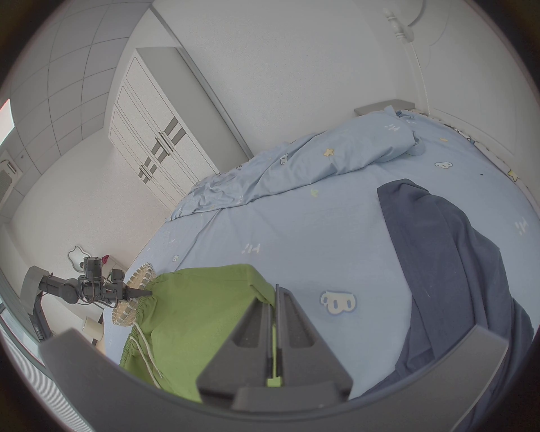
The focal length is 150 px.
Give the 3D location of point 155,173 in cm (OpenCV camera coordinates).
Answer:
(-145.3, -55.6, 153.1)

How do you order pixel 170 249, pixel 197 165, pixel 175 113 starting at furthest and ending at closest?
pixel 197 165, pixel 175 113, pixel 170 249

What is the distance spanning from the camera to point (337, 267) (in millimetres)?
217

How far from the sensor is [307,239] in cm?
29.2

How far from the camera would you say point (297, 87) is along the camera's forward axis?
3.197ft

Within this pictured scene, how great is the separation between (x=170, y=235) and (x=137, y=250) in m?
2.872

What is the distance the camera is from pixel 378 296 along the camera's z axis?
0.154m

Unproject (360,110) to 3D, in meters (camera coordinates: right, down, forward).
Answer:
(0.680, -0.792, 0.829)

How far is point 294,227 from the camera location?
0.335 metres

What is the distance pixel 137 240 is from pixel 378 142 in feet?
12.550

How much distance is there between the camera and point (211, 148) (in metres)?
1.198

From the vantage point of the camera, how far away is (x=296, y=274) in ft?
0.809

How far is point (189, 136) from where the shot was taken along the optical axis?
105.8cm

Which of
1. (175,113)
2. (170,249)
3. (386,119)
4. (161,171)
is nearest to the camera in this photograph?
(386,119)

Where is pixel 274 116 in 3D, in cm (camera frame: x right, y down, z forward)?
(5.1, -94.6, 122.0)

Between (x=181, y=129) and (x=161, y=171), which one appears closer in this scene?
(x=181, y=129)

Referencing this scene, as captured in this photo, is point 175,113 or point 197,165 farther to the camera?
point 197,165

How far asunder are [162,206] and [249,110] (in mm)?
1950

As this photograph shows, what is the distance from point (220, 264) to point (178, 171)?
1.493 meters

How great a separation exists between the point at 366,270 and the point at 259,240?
24.8 cm

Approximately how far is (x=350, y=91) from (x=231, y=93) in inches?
42.81

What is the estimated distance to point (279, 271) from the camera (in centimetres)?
26.7
